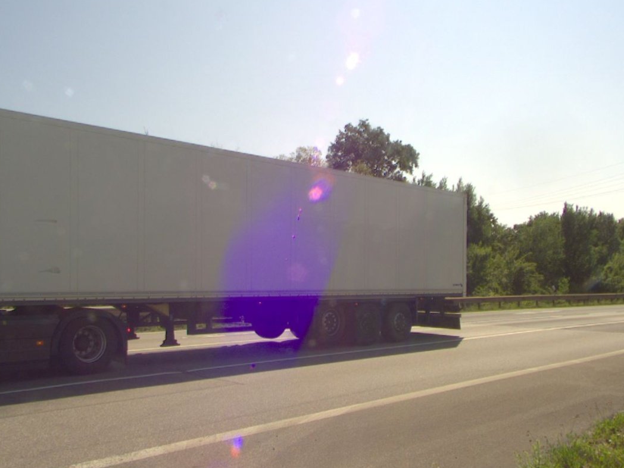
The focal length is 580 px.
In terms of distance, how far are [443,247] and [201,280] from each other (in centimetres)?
798

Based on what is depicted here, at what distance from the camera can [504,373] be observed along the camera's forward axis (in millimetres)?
9987

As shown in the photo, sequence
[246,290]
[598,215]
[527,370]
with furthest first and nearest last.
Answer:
[598,215], [246,290], [527,370]

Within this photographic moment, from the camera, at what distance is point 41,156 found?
900cm

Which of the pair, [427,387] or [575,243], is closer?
[427,387]

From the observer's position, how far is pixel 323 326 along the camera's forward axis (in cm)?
1326

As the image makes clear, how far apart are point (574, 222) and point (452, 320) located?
5685 cm

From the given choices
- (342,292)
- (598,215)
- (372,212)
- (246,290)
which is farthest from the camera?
(598,215)

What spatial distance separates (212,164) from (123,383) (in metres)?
4.48

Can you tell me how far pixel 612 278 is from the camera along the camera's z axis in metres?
58.0

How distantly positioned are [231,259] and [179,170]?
1942 mm

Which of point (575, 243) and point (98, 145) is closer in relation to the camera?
point (98, 145)

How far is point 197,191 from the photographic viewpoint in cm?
1097

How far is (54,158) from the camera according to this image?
913 centimetres

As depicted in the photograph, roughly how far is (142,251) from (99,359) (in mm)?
1929

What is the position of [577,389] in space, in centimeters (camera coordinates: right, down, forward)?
(380, 216, 854)

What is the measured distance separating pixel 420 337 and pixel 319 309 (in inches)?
182

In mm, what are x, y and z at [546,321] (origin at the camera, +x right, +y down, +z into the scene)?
(9525, 3438, 24305)

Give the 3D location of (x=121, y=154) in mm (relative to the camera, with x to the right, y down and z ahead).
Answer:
(-3269, -1312, 9958)

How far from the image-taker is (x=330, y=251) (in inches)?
528

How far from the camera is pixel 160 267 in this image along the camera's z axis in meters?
10.3

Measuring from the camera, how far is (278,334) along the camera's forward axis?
14914 mm

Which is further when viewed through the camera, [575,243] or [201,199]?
[575,243]
